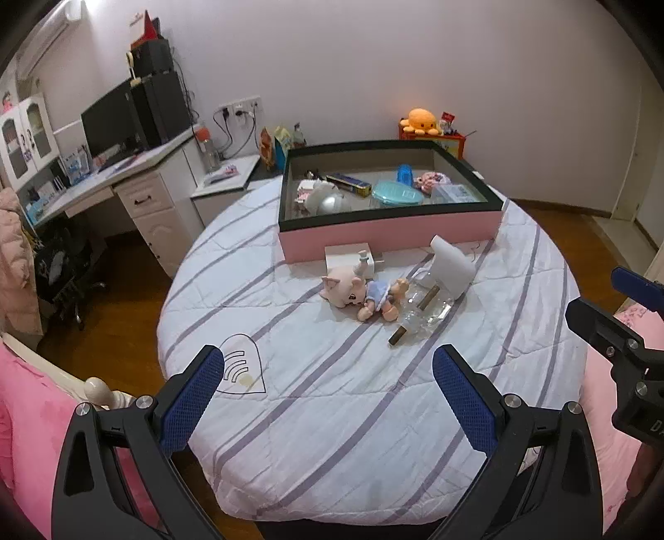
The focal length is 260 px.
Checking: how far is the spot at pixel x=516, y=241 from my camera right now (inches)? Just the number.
11.2
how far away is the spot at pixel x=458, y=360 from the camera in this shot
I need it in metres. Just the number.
0.090
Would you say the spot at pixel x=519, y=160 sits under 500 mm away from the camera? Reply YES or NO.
NO.
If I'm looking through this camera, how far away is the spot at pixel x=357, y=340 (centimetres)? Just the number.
22.0
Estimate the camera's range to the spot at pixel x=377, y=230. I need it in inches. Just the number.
10.8
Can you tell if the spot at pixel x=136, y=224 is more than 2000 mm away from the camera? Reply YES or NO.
NO.
